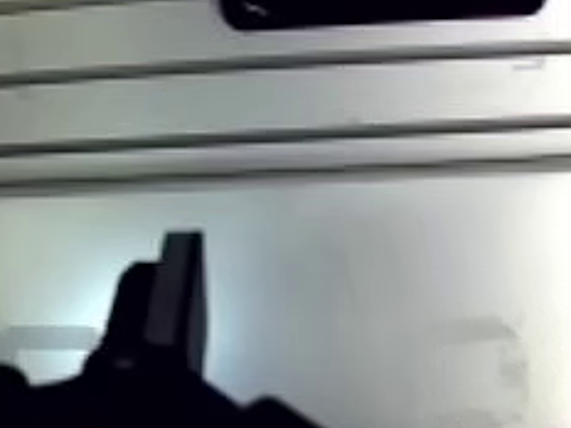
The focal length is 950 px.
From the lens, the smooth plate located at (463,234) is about 62.4 cm away.
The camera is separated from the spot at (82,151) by 63.5 cm.
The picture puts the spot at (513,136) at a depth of 60.8 cm.
